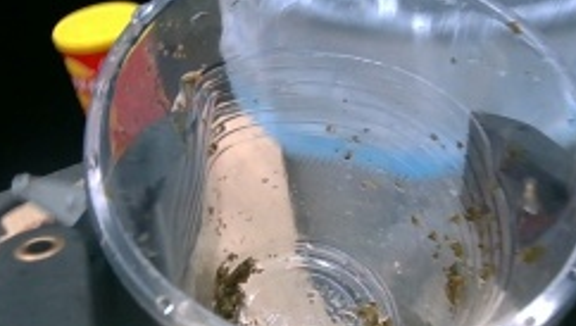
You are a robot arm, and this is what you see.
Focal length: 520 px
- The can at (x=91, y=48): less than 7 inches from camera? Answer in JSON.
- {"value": false}
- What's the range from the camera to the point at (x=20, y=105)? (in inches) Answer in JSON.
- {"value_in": 32.6}
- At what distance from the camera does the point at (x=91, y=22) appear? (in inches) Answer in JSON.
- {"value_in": 16.1}
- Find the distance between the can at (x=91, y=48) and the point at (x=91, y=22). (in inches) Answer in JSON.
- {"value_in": 1.7}
